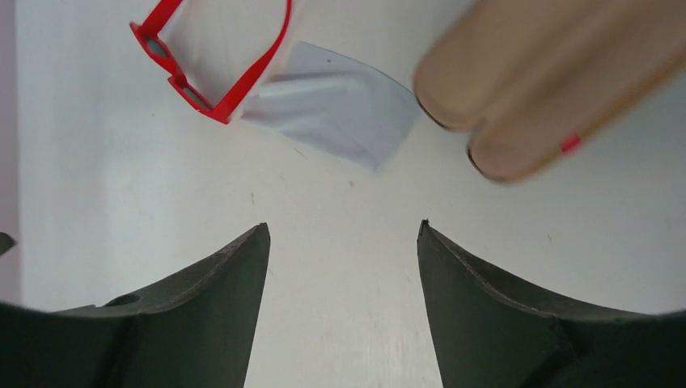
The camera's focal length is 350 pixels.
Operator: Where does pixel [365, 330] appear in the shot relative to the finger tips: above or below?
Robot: below
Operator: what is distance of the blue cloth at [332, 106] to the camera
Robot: 29.1 centimetres
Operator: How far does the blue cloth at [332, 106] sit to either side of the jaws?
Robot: left 1.0 centimetres
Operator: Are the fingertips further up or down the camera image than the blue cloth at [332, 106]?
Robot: down
